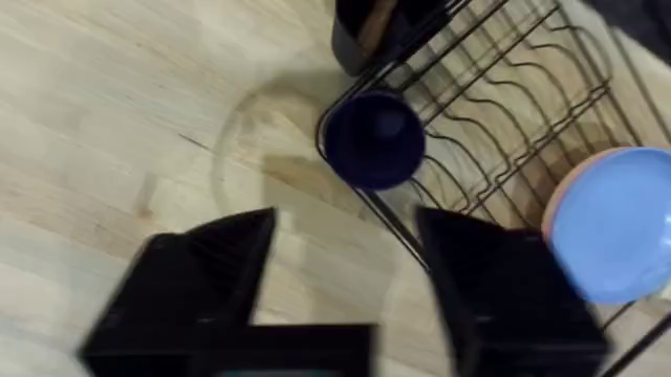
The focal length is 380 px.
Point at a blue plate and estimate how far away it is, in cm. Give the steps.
Position in the image: (611, 224)
Edge pixels: (610, 155), (610, 303)
Span in pixels = 303 - 155 = 148 px
True span ≈ 16.8 cm
Depth = focal length · true span / span in pixels = 380 · 16.8 / 148 = 43.1 cm
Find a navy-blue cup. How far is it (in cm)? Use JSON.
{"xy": [373, 132], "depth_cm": 36.5}
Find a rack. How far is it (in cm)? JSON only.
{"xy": [504, 84], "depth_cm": 41.7}
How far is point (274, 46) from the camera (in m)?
0.368
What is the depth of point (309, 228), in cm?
40.9
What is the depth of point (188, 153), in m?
0.373
